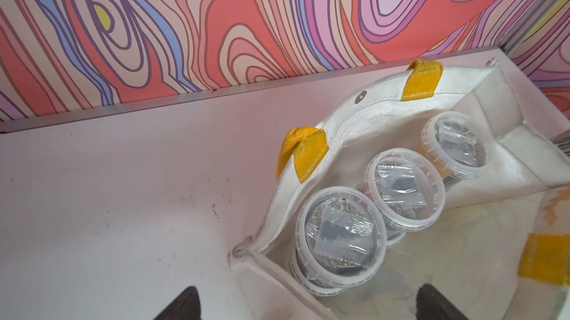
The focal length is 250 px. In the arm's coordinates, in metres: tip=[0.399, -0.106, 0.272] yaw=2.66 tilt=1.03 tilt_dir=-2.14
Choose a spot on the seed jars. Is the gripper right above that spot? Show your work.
Seed jars: at (339, 235)
Where the gripper would land: (277, 319)
Error right in the picture ≈ 0.037 m
Error up in the picture ≈ 0.048 m
Picture right, in the arm's axes = (cos(yaw), sin(yaw)) = (cos(2.66), sin(2.66)) = (-0.886, 0.463)
Picture up, in the arm's axes = (-sin(yaw), cos(yaw)) = (-0.463, -0.886)
Move = error right × picture right + error up × picture up = 0.037 × (-0.886, 0.463) + 0.048 × (-0.463, -0.886) = (-0.055, -0.025) m
Target = tip + move = (0.399, -0.106) + (-0.055, -0.025) = (0.344, -0.131) m
Distance to move = √((-0.055)² + (-0.025)²) = 0.060 m
Lined up (within 0.02 m)? 0.060 ≥ 0.02, so no
